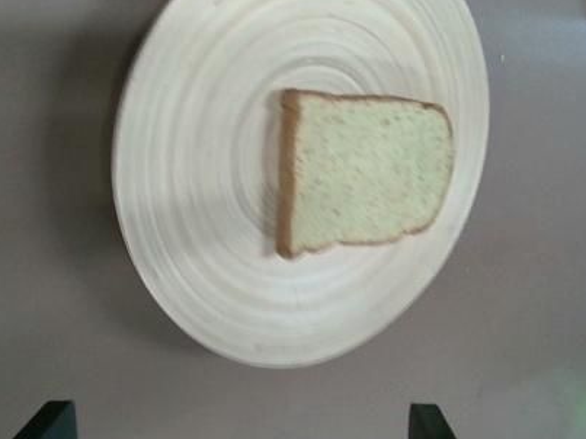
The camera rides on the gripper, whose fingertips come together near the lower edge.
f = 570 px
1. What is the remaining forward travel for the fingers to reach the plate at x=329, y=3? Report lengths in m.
0.23 m.
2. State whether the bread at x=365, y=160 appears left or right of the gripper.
Right.
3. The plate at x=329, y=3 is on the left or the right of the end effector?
Right.
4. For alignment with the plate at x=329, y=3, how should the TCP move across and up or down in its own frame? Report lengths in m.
0.04 m right, then 0.19 m up.
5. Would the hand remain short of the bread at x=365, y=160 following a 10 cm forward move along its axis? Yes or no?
Yes.
